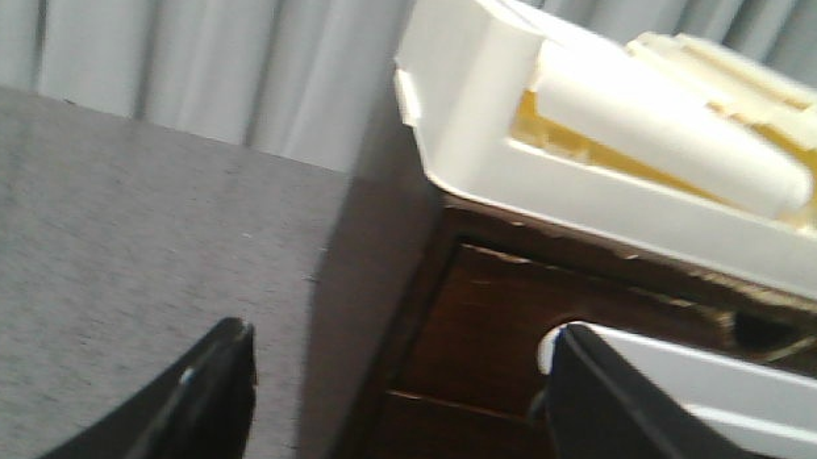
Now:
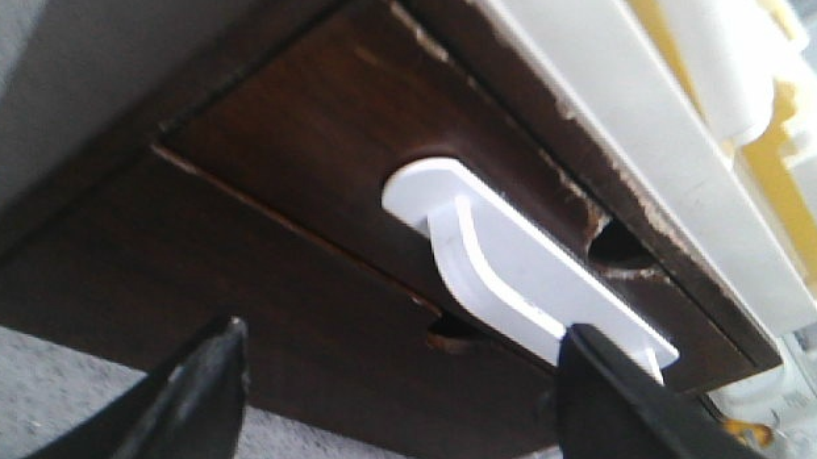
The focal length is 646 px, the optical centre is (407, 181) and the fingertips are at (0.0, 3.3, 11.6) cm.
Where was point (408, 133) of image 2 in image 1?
[536, 317]
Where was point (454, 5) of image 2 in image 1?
[512, 231]
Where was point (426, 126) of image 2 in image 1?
[544, 307]
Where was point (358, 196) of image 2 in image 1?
[524, 372]
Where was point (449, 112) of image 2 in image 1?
[550, 291]
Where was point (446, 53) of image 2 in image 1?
[525, 258]
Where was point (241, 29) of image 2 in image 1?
[408, 299]
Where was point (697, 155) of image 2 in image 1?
[764, 236]
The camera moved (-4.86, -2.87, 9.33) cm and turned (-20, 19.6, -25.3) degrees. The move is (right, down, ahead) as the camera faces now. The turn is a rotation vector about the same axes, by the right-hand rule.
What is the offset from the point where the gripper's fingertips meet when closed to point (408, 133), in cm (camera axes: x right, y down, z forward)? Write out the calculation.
In image 1: (536, 317)
Lens distortion: small
Without the rotation = (536, 317) rotated by (20, -19.6, 25.3) degrees = (297, 87)
Shift in x = 297 - 408 = -111 px
Pixels from centre = 297 - 407 = -110 px
Depth = (focal length * move right - pixels from centre * move ahead) / shift = (646 * (-4.86) - (-110) * 9.33) / (-111) = (-3139.56 - (-1026.3)) / (-111) = -2113.26 / (-111) = 19.0 cm
Right of the camera = (x - centre x) * depth / focal length = (408 - 407) * 19.0 / 646 = 0.0 cm
Down from the camera = (y - centre y) * depth / focal length = (133 - 181) * 19.0 / 646 = -1.4 cm
Offset = (right, down, depth) - fingertips = (0.0, -1.4, 19.0) - (0.0, 3.3, 11.6) = (0.0, -4.7, 7.4) cm
If I closed now, would that point be between the fingertips? no
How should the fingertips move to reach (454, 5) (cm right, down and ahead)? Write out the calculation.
In image 1: (512, 231)
Lens distortion: small
Without the rotation = (512, 231) rotated by (20, -19.6, 25.3) degrees = (312, -2)
Shift in x = 312 - 454 = -142 px
Pixels from centre = 312 - 407 = -95 px
Depth = (focal length * move right - pixels from centre * move ahead) / shift = (646 * (-4.86) - (-95) * 9.33) / (-142) = (-3139.56 - (-886.35)) / (-142) = -2253.21 / (-142) = 15.9 cm
Right of the camera = (x - centre x) * depth / focal length = (454 - 407) * 15.9 / 646 = 1.2 cm
Down from the camera = (y - centre y) * depth / focal length = (5 - 181) * 15.9 / 646 = -4.3 cm
Offset = (right, down, depth) - fingertips = (1.2, -4.3, 15.9) - (0.0, 3.3, 11.6) = (1.2, -7.6, 4.3) cm
If I closed now, would that point be between the fingertips? no
